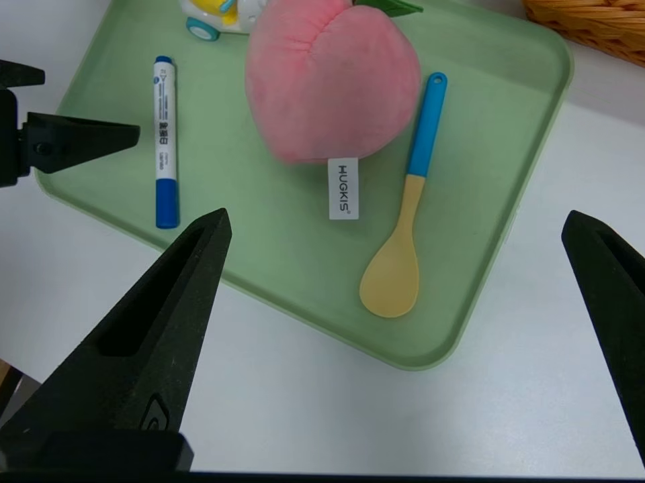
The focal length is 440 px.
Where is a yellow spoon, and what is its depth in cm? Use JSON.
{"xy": [391, 277], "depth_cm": 31.5}
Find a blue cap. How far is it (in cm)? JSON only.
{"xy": [167, 185], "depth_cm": 34.3}
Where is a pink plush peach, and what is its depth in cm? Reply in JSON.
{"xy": [331, 58], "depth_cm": 25.6}
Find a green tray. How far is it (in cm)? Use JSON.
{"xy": [302, 253], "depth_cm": 33.3}
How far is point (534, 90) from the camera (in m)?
0.322
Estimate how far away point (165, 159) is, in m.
0.347
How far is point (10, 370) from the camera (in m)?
0.483
